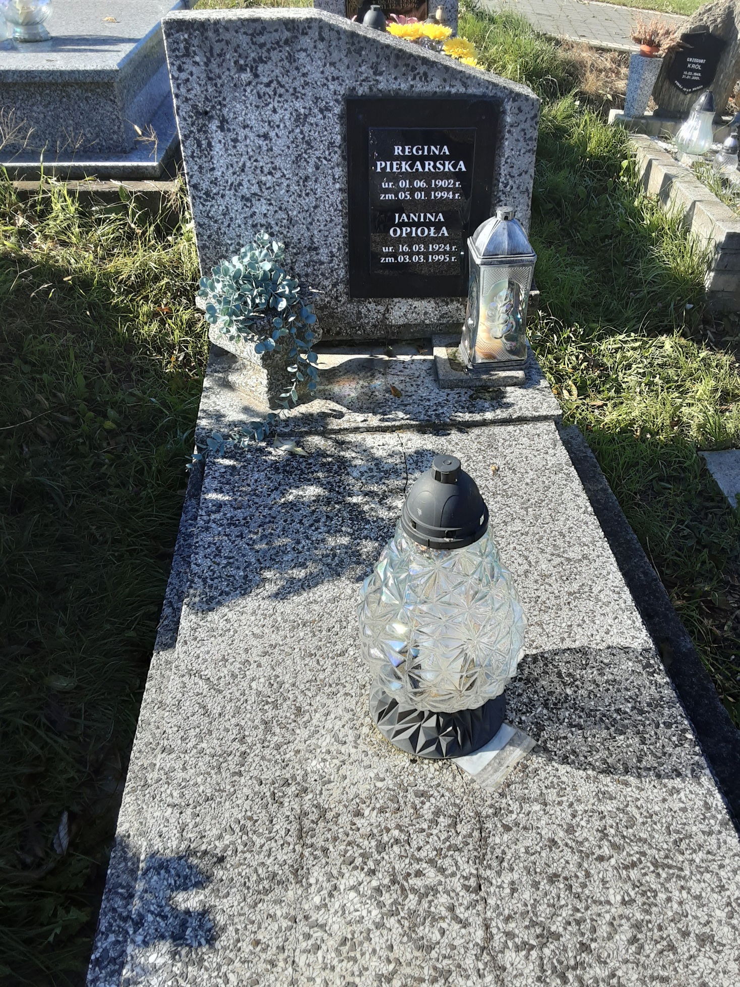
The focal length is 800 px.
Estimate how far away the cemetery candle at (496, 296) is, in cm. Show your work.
Opposite edges: (505, 205), (491, 369)
Physical span ≈ 34.8 cm
Apparent span = √((505 − 491)² + (369 − 205)²) = 165 px
Distance = focal length × physical span / apparent span = 800 × 34.8 / 165 = 168.7 cm
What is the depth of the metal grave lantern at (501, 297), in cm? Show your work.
Opposite edges: (504, 206), (492, 369)
Physical span ≈ 34.6 cm
Apparent span = √((504 − 492)² + (369 − 206)²) = 163 px
Distance = focal length × physical span / apparent span = 800 × 34.6 / 163 = 169.8 cm
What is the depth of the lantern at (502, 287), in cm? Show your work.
Opposite edges: (505, 206), (492, 369)
Physical span ≈ 34.6 cm
Apparent span = √((505 − 492)² + (369 − 206)²) = 164 px
Distance = focal length × physical span / apparent span = 800 × 34.6 / 164 = 168.8 cm
